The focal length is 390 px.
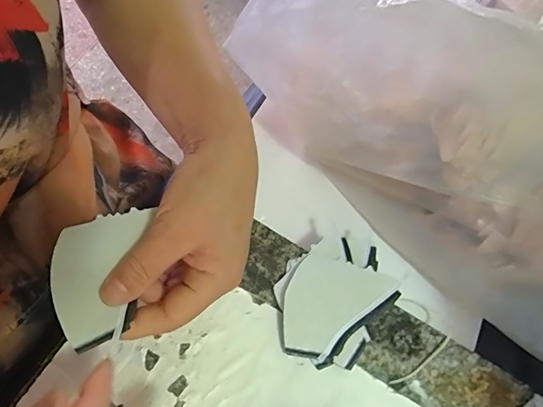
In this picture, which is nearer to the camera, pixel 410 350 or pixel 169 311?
pixel 169 311

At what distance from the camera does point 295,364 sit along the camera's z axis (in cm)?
28.8

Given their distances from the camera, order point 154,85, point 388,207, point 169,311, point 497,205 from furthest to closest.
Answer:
point 388,207 → point 497,205 → point 154,85 → point 169,311

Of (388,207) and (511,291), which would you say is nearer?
(511,291)

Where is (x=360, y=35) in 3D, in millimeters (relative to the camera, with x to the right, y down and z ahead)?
(51, -99, 243)

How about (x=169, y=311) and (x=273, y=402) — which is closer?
(x=169, y=311)

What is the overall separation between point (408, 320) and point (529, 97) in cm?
17.1

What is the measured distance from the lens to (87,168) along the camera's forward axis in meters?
0.361

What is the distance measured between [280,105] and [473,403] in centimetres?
26.2

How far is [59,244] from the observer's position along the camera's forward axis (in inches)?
9.07

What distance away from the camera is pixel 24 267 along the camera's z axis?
0.992 ft

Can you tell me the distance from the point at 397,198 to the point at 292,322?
5.60 inches

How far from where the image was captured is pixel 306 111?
319 millimetres

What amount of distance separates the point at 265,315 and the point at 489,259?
0.558ft

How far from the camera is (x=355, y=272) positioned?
1.035 feet

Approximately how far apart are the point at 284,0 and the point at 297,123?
0.390ft

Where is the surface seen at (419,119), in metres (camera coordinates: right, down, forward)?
(0.093, -0.054, 0.271)

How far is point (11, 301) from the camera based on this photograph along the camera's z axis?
30.4 centimetres

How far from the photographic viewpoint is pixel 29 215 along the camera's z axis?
0.297 m

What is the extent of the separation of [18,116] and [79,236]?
0.262 feet

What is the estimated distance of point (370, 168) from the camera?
0.329 m

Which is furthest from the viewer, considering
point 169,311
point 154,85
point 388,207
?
point 388,207

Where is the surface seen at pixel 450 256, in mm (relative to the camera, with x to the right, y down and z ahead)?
(137, 41, 336)
